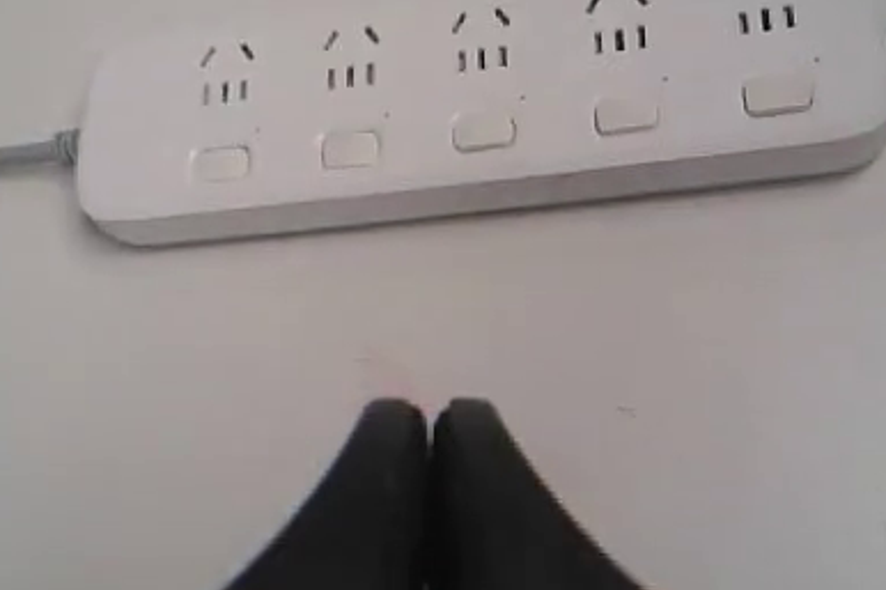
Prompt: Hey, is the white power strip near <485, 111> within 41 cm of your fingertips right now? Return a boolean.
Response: true

